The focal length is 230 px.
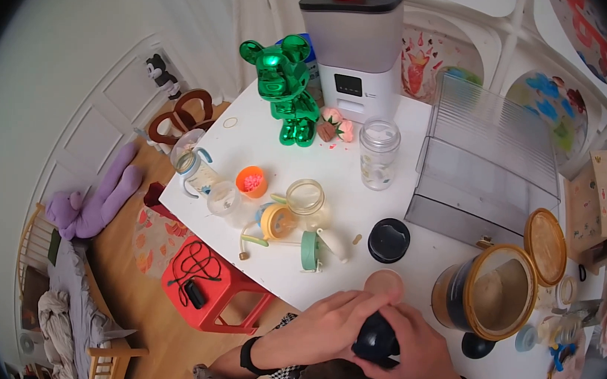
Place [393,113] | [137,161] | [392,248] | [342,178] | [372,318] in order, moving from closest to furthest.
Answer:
[372,318]
[392,248]
[342,178]
[393,113]
[137,161]

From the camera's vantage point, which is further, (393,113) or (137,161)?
(137,161)

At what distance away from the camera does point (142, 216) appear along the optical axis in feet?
5.081

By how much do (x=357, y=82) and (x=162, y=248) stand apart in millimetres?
1601

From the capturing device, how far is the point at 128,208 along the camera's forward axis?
1.692m

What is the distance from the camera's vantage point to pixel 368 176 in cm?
42.0

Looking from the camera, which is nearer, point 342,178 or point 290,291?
point 290,291

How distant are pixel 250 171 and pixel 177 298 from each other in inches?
23.96

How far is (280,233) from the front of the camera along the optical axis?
42.1cm

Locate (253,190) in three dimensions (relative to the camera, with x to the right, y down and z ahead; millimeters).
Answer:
(-109, 2, 489)

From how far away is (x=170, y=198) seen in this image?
572 millimetres

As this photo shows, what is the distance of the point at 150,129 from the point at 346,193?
1.152 metres

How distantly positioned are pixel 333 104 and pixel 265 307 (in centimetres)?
88.6

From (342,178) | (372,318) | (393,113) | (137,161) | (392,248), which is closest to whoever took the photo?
(372,318)

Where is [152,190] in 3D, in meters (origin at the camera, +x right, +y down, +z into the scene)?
(-1.004, -0.005, 1.267)

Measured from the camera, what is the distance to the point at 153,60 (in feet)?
5.736

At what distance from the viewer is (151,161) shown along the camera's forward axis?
71.63 inches

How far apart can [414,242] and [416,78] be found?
54.9cm

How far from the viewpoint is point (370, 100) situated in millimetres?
444

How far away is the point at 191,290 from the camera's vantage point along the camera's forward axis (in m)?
0.690

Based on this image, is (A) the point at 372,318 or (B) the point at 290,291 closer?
(A) the point at 372,318

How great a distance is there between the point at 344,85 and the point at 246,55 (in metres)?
0.214

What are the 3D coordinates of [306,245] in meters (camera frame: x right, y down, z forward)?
(0.005, 0.091, 0.365)
